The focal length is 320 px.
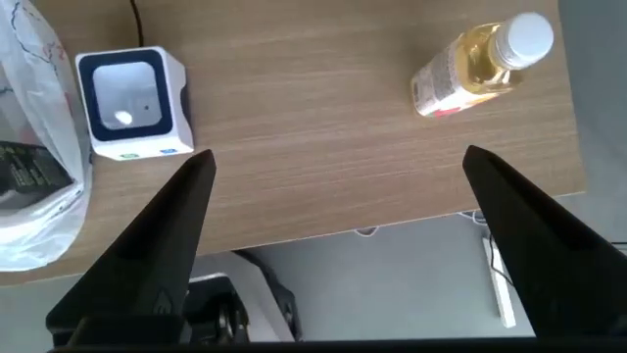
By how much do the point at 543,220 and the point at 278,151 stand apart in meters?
0.342

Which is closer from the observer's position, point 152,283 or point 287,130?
point 152,283

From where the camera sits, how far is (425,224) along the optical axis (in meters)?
1.189

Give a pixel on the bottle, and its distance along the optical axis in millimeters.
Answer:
(481,64), 278 millimeters

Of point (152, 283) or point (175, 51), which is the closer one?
point (152, 283)

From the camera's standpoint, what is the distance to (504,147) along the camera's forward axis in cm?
43.4

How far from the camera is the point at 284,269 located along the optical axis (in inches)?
45.18

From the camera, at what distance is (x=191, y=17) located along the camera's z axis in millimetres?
404

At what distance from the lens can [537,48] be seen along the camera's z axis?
0.801ft

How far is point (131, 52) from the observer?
13.02 inches

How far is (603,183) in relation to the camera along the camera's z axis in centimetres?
123.6

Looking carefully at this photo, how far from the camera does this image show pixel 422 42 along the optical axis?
42.5cm

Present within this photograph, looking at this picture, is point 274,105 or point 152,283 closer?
point 152,283

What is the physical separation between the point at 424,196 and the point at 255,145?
22.9cm

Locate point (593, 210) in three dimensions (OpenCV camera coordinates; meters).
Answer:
(1.073, 0.128, 1.229)

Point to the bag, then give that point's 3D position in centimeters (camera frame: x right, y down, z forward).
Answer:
(28, 98), at (-28.4, -7.8, 31.9)

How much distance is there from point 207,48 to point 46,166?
223 mm

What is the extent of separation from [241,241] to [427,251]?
0.955m

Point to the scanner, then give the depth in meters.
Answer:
(128, 98), 0.337 meters

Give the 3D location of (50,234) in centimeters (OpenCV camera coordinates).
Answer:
(-28.3, 6.2, 34.3)
